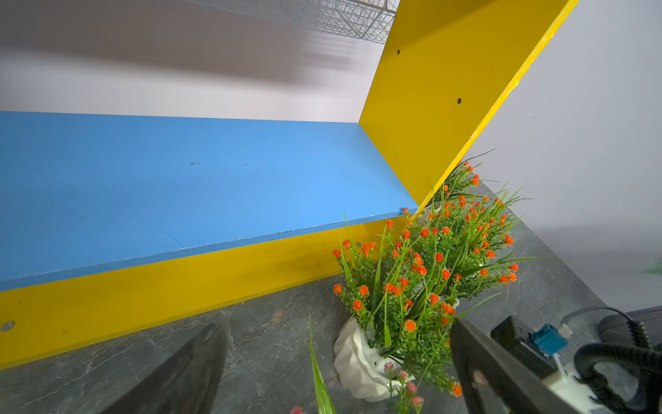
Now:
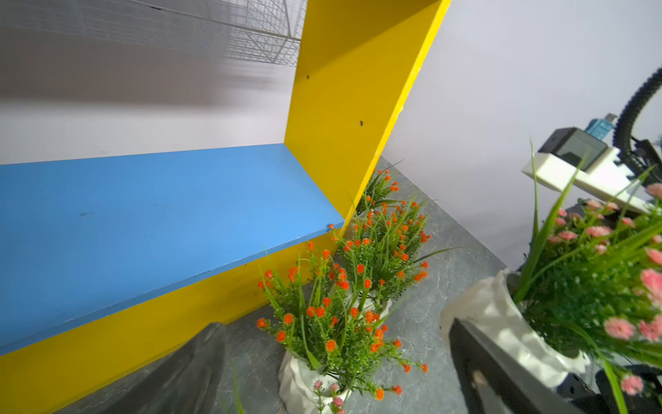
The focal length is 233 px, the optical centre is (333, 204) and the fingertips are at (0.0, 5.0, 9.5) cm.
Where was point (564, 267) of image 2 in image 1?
out of view
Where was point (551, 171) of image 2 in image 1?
out of view
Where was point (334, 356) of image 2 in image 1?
[409, 339]
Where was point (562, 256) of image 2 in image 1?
out of view
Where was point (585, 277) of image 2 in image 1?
out of view
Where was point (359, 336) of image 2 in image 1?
[434, 326]
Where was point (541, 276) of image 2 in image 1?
out of view
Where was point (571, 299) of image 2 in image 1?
out of view
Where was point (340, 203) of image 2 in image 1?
[416, 188]
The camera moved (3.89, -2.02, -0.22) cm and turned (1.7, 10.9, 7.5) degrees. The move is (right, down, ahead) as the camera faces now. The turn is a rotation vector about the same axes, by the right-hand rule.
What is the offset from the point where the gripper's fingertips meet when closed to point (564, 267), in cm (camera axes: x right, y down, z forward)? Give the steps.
Same point in image 1: out of view, so can't triangulate
Depth: about 18.5 cm
Right of the camera: about 18.4 cm
Down from the camera: about 4.7 cm
Offset = (right, down, depth) - fingertips = (18.4, 4.7, 18.5) - (0.0, 5.0, 9.5) = (18.4, -0.3, 9.0) cm
Between the fingers? no
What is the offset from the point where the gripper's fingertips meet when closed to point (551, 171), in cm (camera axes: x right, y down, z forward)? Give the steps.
Same point in image 1: out of view, so can't triangulate
Depth: about 18.9 cm
Right of the camera: about 17.7 cm
Down from the camera: about -2.5 cm
Offset = (right, down, depth) - fingertips = (17.7, -2.5, 18.9) - (0.0, 5.0, 9.5) = (17.7, -7.5, 9.4) cm
Between the fingers? no
